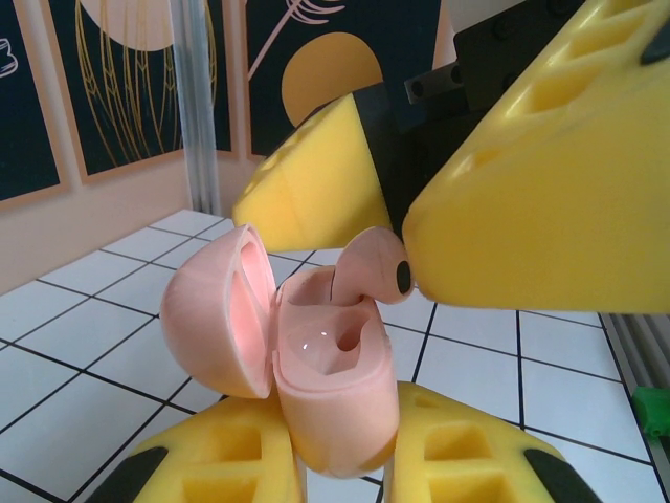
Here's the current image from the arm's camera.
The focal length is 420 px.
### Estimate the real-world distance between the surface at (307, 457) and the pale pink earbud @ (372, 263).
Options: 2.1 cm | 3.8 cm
3.8 cm

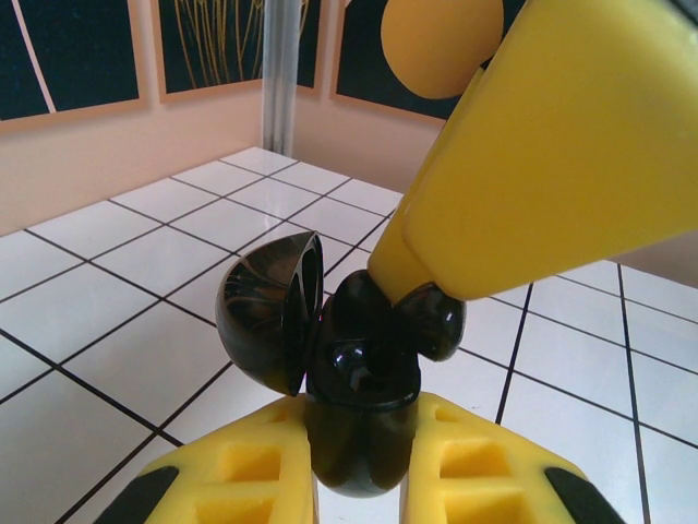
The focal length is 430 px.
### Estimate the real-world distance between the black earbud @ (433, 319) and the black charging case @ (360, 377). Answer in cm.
1.6 cm

